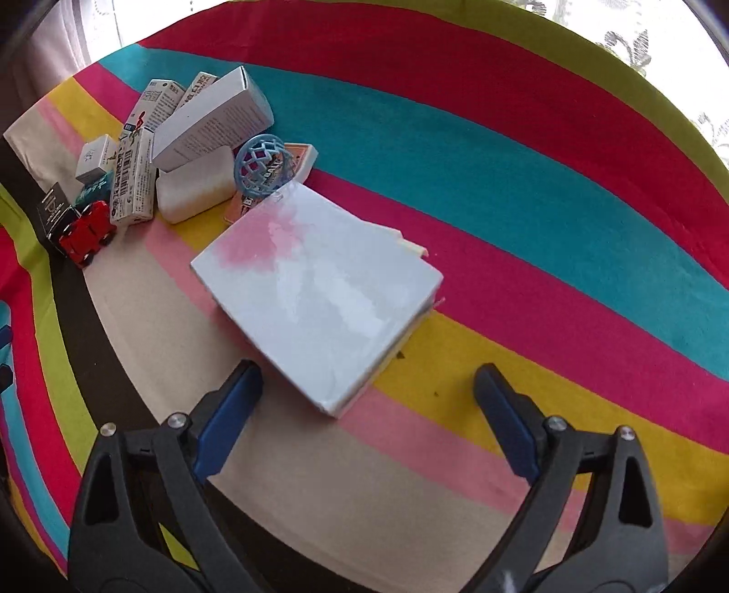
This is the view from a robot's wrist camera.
Between pixel (390, 416) and pixel (202, 177), the one more in the foreground is pixel (390, 416).
Pixel (466, 67) has a depth from the camera of 4.7 inches.
The 3D distance between pixel (466, 67) and pixel (383, 320) comes to 5.9 inches.
Along the camera's viewing axis, pixel (383, 320) is 3.6 inches out.
Taking depth into account, pixel (202, 177) and pixel (343, 234) are 4.7 inches apart.
Pixel (348, 478) sits 3.6 inches from the camera.
The camera is separated from pixel (276, 318) by 3.7 inches.
Measured point to point, pixel (390, 416) and pixel (348, 478) are 1.3 inches apart.
